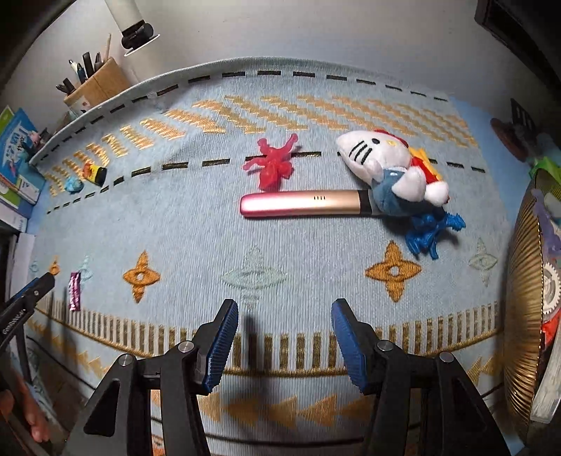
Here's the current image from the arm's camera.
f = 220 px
Prompt: Estimate depth: the spot at (306, 99). I need it in inches.
Response: 7.7 in.

Prompt: Estimate depth: the spot at (358, 114). I need it in inches.
Response: 7.3 in.

Prompt: What distance is there between the spot at (306, 99) and the spot at (361, 134) in inches?
Response: 4.3 in.

Prompt: Can you tell how far the spot at (426, 293) is from the camera in inches?
Response: 5.2 in.

Prompt: Tell me the distance between the camera and the spot at (236, 187). I need it in inches.
Response: 6.7 in.

Prompt: Give me the difference in range between the spot at (254, 65) and the spot at (361, 134), the first being farther. I need it in inches.
Response: 1.6 in.

Prompt: How far is the spot at (344, 261) from where the picture was taken in inches?
Response: 5.7 in.

